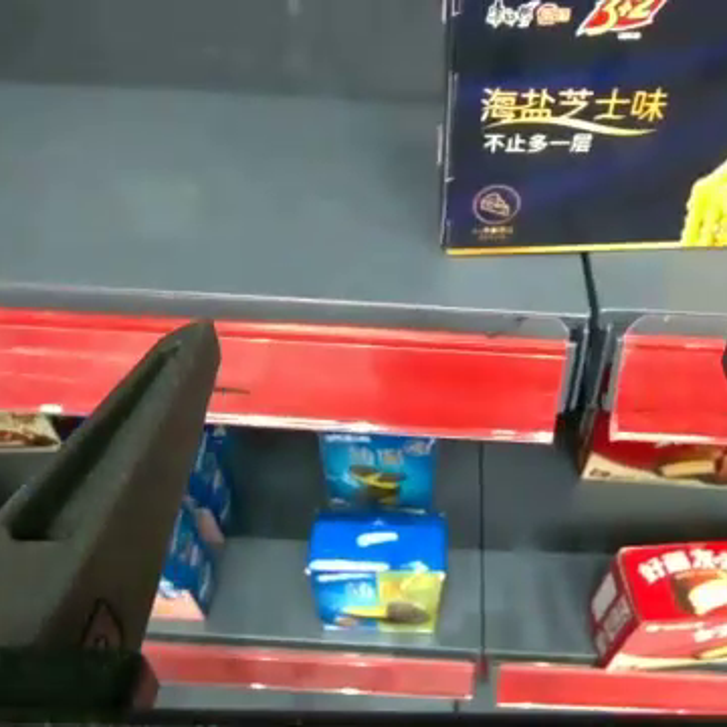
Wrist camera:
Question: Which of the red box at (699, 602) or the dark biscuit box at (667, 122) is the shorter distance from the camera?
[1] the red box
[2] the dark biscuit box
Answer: 2

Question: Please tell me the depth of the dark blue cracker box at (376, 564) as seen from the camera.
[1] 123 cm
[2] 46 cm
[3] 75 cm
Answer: 2

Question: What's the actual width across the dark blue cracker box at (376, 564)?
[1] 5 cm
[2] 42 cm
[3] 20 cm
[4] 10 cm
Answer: 4

